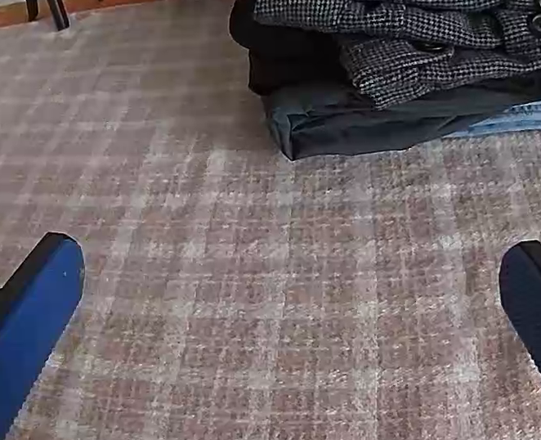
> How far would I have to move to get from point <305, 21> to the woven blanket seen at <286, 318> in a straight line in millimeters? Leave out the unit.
155
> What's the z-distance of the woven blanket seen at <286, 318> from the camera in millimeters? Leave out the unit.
255
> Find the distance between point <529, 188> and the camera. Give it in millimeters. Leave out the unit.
277
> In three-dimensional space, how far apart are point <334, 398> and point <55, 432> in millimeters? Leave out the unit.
139
